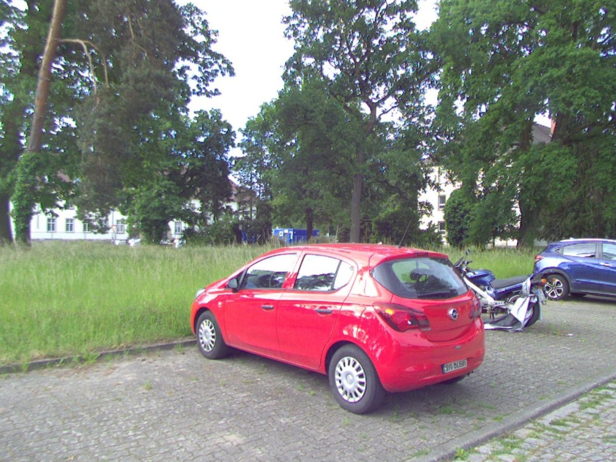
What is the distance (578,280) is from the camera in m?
13.0

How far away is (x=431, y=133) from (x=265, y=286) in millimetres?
24178

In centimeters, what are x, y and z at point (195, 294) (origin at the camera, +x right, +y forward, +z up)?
(-160, 739, -86)

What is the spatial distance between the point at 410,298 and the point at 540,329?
541cm

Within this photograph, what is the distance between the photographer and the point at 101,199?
21.6 meters

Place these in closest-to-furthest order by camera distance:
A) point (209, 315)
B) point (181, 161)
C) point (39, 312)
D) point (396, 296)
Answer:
point (396, 296) < point (209, 315) < point (39, 312) < point (181, 161)

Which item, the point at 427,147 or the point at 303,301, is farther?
the point at 427,147

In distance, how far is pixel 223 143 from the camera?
57.9 m

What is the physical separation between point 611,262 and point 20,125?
2383cm

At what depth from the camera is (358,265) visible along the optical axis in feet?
16.3

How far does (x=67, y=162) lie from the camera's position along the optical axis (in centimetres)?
2433

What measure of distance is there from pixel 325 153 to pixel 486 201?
12.8m

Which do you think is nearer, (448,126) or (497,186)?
(448,126)

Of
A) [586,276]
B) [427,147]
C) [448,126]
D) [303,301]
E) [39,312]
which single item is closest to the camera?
[303,301]

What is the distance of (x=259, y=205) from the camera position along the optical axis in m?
51.8

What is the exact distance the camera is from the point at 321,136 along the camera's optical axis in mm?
26796

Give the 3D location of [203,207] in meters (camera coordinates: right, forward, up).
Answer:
(-10.16, 50.91, 2.21)

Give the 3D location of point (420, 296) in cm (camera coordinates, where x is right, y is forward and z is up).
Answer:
(102, 471, -57)

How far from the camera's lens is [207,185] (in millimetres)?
52580

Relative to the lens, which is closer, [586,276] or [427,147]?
[586,276]

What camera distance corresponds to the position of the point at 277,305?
5.54 m

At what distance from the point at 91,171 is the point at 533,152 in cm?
2554

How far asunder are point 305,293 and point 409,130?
951 inches
